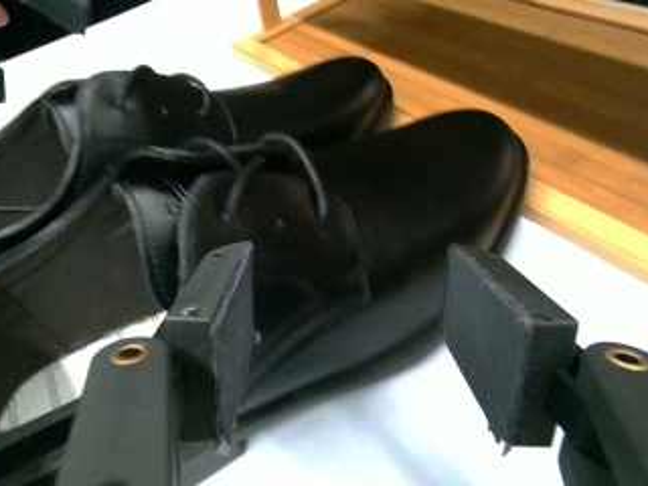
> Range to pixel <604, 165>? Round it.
roughly 10 inches
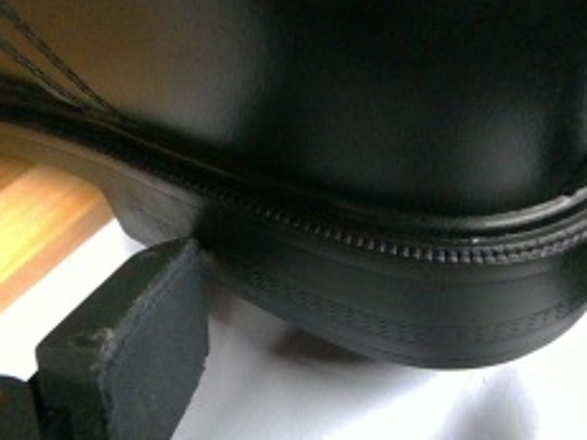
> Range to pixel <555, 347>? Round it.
roughly 5 inches
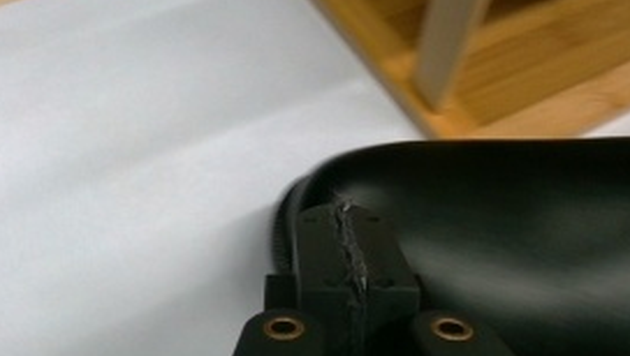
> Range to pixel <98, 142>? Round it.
roughly 9 inches
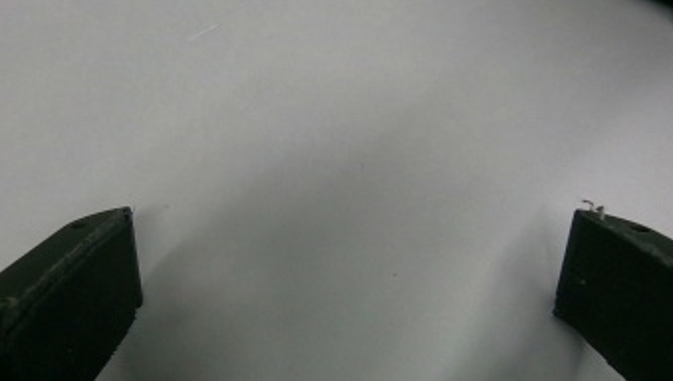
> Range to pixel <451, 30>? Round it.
roughly 6 inches
